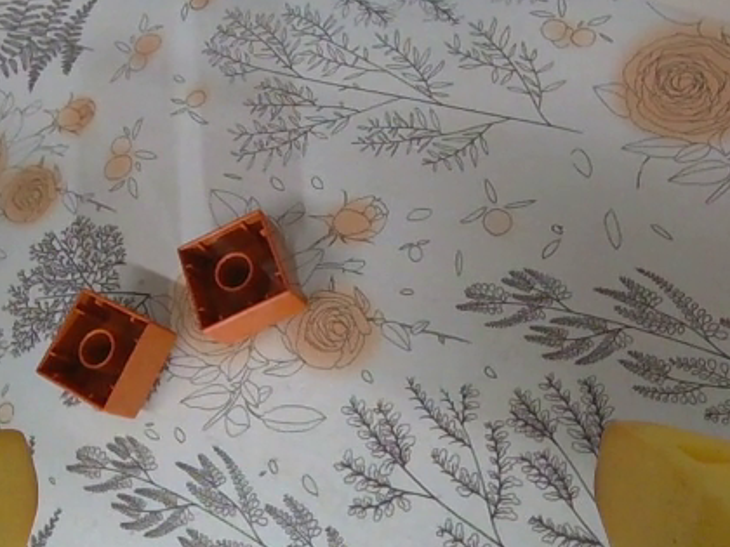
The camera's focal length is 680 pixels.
Can you tell me if the reddish-brown lego at (242, 289) is too wide for a gripper that opens to 14 mm? Answer yes or no. yes
Left or right: in which direction does the reddish-brown lego at (242, 289) need to move to be horizontally centred, with the camera kept still? right
